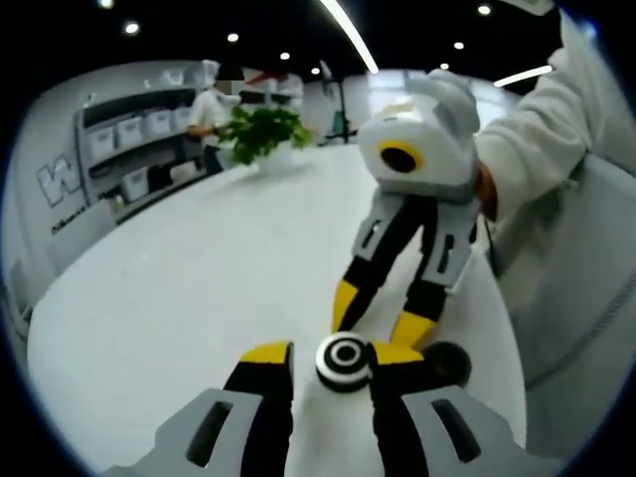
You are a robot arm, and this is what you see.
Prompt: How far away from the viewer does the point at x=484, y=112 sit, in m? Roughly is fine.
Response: Approx. 3.20m

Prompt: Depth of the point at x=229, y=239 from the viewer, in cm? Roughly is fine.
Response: Approx. 34cm

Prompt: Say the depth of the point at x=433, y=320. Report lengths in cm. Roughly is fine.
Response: Approx. 11cm

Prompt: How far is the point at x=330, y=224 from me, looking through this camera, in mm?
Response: Approx. 348mm

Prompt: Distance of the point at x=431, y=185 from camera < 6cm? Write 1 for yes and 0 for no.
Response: 0

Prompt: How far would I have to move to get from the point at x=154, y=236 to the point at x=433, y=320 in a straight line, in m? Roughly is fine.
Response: Approx. 0.59m

